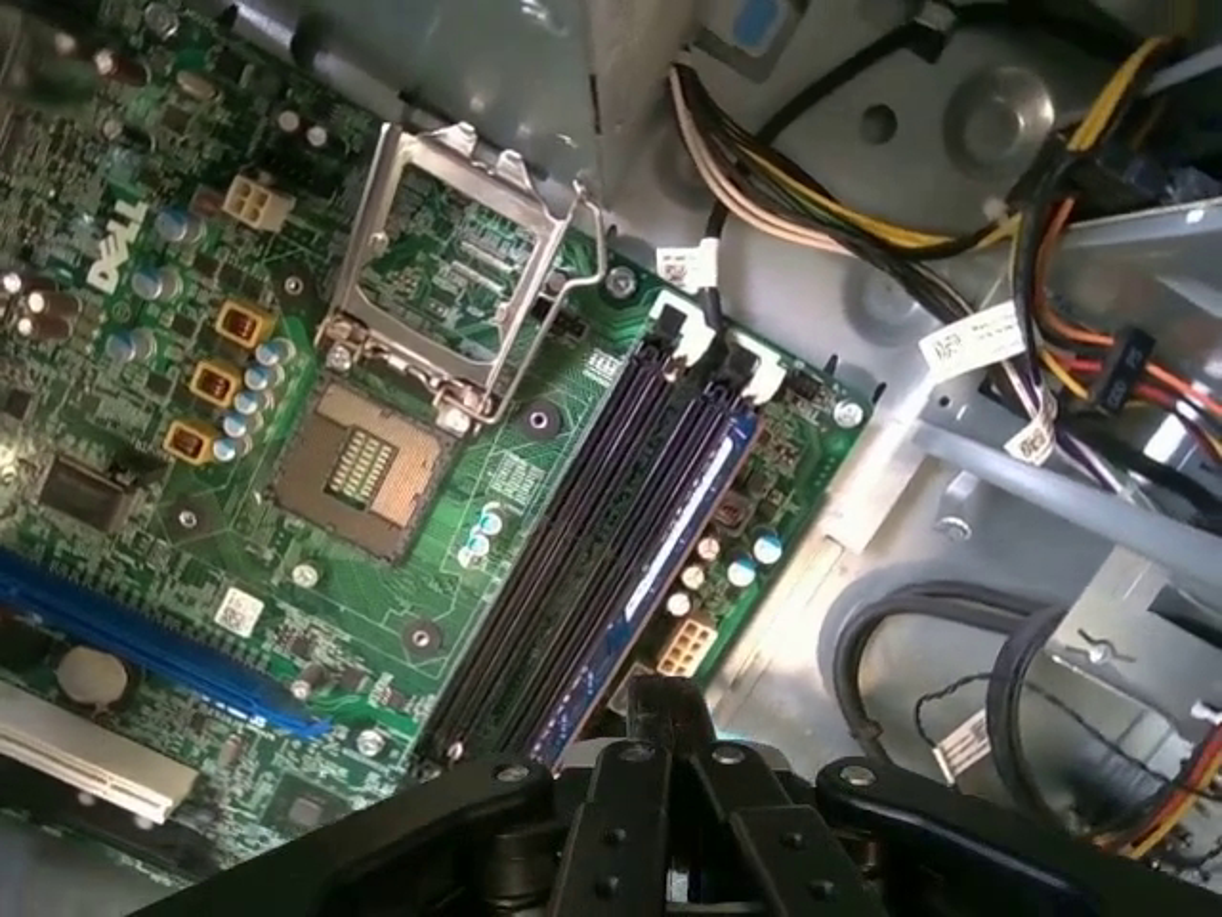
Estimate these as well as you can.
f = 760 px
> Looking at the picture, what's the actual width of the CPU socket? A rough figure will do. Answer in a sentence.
For the CPU socket, the width is 0.04 m.
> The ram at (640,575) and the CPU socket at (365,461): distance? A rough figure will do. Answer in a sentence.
The estimated distance from the CPU socket to the ram is 0.08 m.
